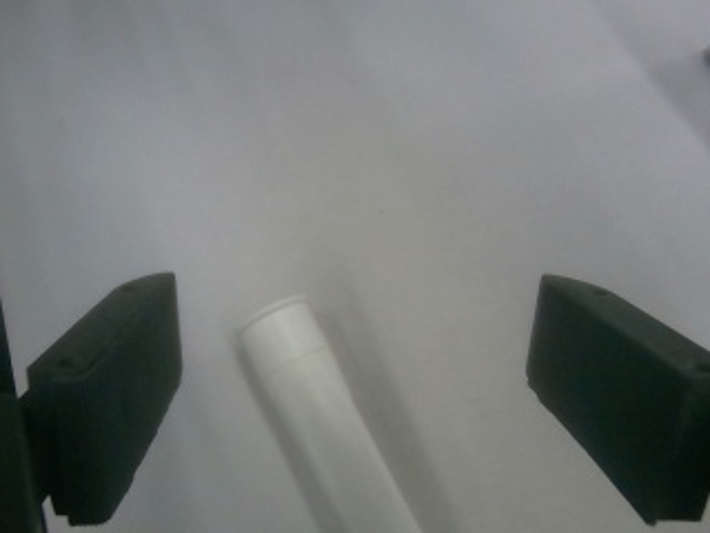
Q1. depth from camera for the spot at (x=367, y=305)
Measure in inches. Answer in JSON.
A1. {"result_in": 6.9}

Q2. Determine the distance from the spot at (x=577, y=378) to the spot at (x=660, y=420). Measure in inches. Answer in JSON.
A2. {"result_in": 0.7}

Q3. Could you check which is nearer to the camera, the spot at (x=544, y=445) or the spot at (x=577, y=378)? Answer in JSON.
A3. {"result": "spot at (x=577, y=378)"}

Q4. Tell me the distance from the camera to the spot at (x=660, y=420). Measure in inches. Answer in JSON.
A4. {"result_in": 2.8}

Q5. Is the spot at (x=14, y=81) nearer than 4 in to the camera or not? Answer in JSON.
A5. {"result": false}

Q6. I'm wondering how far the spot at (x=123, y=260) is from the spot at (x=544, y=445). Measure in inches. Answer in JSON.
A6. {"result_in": 6.3}

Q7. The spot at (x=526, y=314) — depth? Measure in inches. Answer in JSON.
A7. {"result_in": 7.0}

